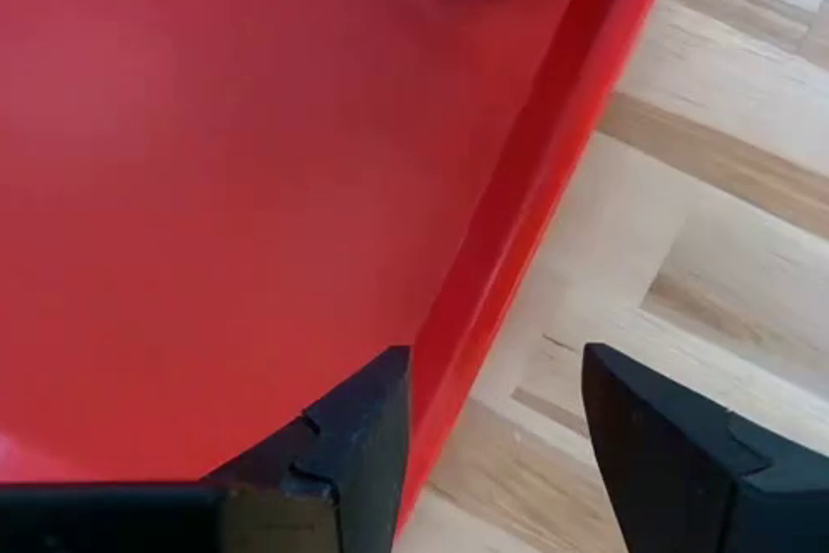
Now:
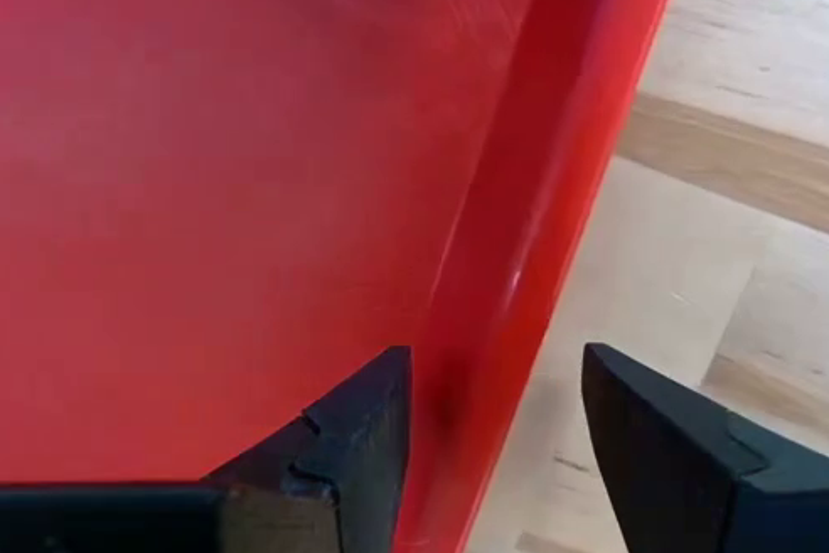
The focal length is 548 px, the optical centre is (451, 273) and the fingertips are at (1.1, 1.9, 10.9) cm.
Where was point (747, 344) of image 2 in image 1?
[681, 268]
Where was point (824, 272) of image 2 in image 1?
[736, 224]
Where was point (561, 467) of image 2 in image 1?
[547, 342]
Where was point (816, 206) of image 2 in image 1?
[733, 180]
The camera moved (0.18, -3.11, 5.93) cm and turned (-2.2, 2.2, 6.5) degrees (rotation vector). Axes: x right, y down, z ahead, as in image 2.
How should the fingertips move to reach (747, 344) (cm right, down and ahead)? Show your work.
Match in image 1: (681, 268)
Lens distortion: small
Corrected for the turn = (681, 268) rotated by (2.2, -2.2, -6.5) degrees = (654, 223)
Shift in y = 223 - 344 = -121 px
Pixels from centre = 223 - 273 = -50 px
Depth = (focal length * move down - pixels from centre * move ahead) / shift = (548 * (-3.11) - (-50) * 5.93) / (-121) = (-1704.28 - (-296.5)) / (-121) = -1407.78 / (-121) = 11.6 cm
Right of the camera = (x - centre x) * depth / focal length = (747 - 451) * 11.6 / 548 = 6.3 cm
Down from the camera = (y - centre y) * depth / focal length = (344 - 273) * 11.6 / 548 = 1.5 cm
Offset = (right, down, depth) - fingertips = (6.3, 1.5, 11.6) - (1.1, 1.9, 10.9) = (5.2, -0.4, 0.7) cm
If I closed now, would that point be between the fingertips? no
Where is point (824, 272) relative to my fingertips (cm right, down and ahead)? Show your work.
Match in image 1: (736, 224)
Lens distortion: small
Corrected for the turn = (736, 224) rotated by (2.2, -2.2, -6.5) degrees = (703, 173)
Shift in x = 703 - 824 = -121 px
Pixels from centre = 703 - 451 = 252 px
Depth = (focal length * move right - pixels from centre * move ahead) / shift = (548 * 0.18 - 252 * 5.93) / (-121) = (98.64 - 1494.36) / (-121) = -1395.72 / (-121) = 11.5 cm
Right of the camera = (x - centre x) * depth / focal length = (824 - 451) * 11.5 / 548 = 7.8 cm
Down from the camera = (y - centre y) * depth / focal length = (272 - 273) * 11.5 / 548 = 0.0 cm
Offset = (right, down, depth) - fingertips = (7.8, 0.0, 11.5) - (1.1, 1.9, 10.9) = (6.7, -1.9, 0.6) cm
If I closed now, would that point be between the fingertips? no
